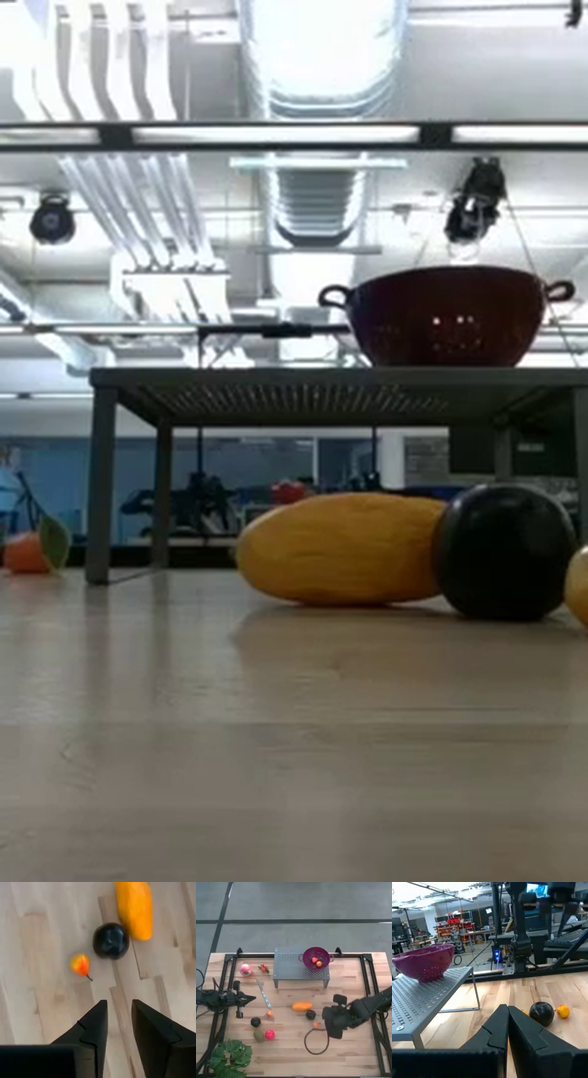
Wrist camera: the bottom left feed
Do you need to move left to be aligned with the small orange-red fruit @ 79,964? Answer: yes
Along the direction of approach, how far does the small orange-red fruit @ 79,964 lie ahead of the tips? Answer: 16.4 cm
